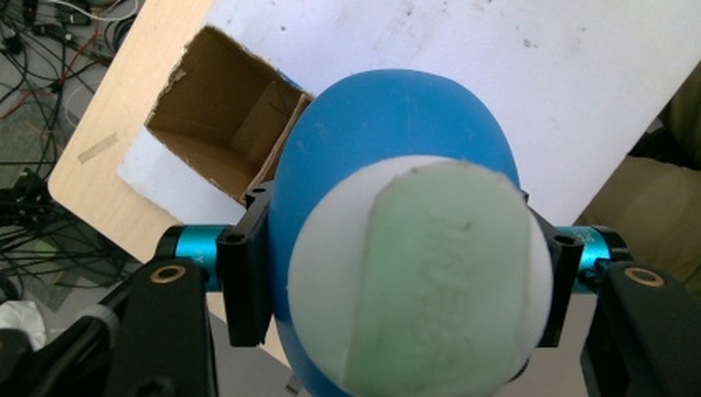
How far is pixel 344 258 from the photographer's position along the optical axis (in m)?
0.06

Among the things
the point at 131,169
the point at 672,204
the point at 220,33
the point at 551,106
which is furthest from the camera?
the point at 672,204

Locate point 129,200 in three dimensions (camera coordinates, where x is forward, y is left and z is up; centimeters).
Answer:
(48.8, 30.2, -0.3)

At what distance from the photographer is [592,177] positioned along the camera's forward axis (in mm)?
408

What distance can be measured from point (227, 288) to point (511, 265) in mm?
61

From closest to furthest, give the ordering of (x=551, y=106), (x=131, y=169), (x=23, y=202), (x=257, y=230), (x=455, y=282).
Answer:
(x=455, y=282)
(x=257, y=230)
(x=551, y=106)
(x=131, y=169)
(x=23, y=202)

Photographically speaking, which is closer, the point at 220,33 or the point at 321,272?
the point at 321,272

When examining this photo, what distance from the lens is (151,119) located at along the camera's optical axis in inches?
11.15

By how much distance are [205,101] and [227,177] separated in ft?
0.28

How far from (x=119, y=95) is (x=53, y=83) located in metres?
1.07

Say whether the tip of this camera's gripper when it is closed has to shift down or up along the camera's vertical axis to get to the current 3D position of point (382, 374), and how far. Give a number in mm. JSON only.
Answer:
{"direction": "down", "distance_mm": 22}

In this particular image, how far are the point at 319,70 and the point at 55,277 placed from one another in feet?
4.49

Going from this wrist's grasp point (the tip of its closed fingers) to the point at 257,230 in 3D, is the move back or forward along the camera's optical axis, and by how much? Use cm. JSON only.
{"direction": "back", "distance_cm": 2.5}

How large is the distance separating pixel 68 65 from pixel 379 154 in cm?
156.3

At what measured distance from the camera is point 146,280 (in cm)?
7.1

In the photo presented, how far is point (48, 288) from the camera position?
1268 millimetres

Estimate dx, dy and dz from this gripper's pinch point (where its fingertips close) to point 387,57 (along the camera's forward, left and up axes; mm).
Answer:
(306, -34, 173)

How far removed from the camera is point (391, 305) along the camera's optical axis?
5.9 centimetres

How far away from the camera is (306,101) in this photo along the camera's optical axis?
0.27m

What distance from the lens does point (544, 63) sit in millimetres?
403

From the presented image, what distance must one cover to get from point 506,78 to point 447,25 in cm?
9.1

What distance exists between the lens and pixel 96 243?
1.21 m

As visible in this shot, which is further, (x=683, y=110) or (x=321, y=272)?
(x=683, y=110)

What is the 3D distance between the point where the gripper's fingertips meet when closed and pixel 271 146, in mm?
353

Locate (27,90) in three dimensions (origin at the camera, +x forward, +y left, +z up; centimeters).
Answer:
(124.1, 112.6, 37.8)

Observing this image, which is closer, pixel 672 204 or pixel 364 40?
pixel 364 40

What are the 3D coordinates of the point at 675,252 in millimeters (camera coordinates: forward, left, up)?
(485, -442, -73)
